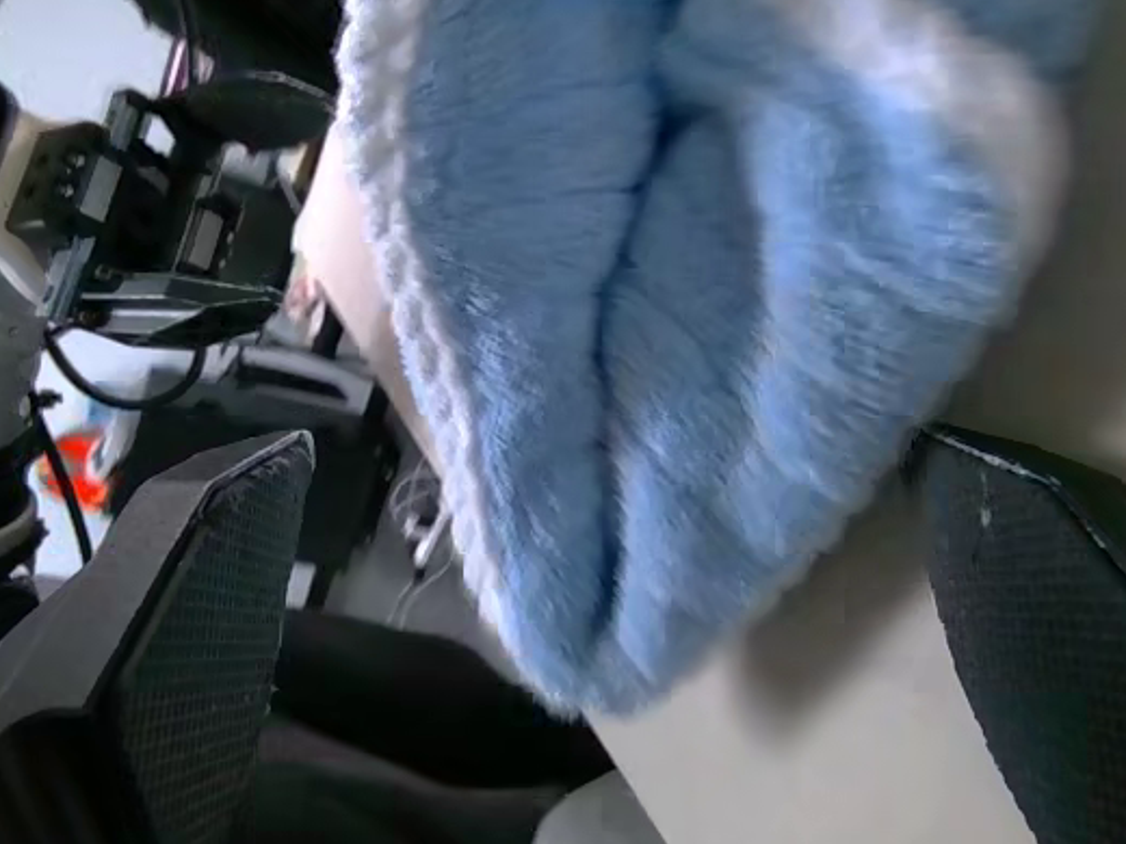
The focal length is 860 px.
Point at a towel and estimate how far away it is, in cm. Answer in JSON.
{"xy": [702, 130], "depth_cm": 9.4}
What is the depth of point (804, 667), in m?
0.117
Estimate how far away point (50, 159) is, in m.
0.247
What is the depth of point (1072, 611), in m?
0.069
